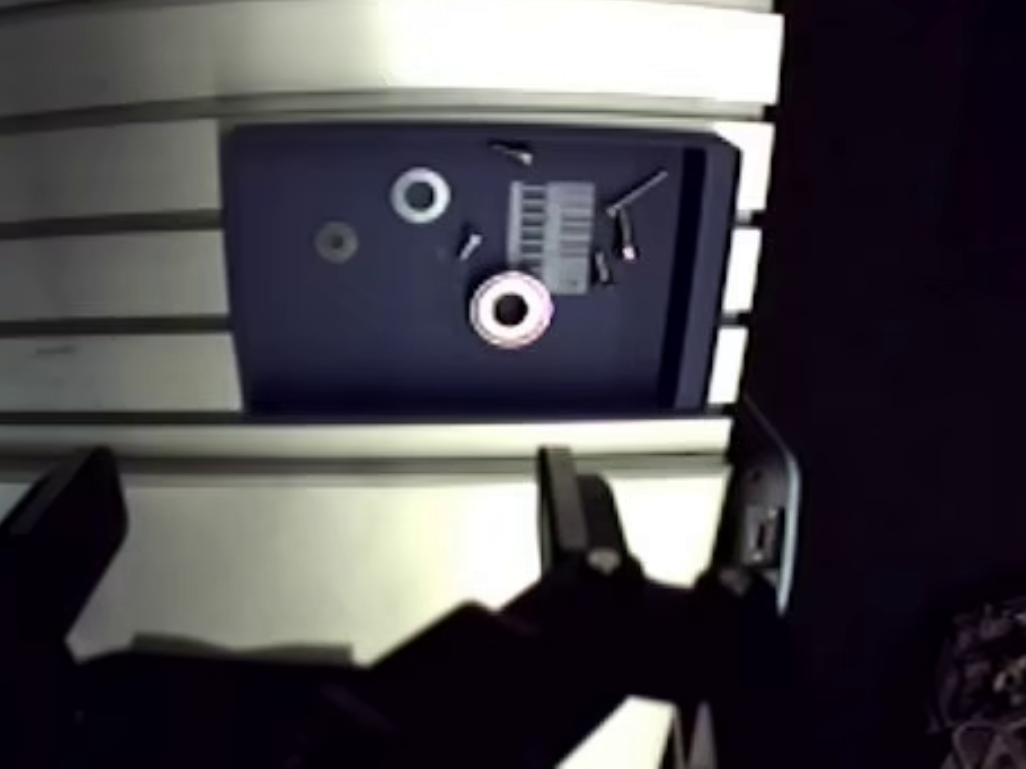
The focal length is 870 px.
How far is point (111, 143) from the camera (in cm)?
34.3
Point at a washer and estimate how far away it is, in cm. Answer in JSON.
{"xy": [510, 303], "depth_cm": 38.1}
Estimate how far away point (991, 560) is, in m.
1.743
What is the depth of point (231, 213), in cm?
33.3
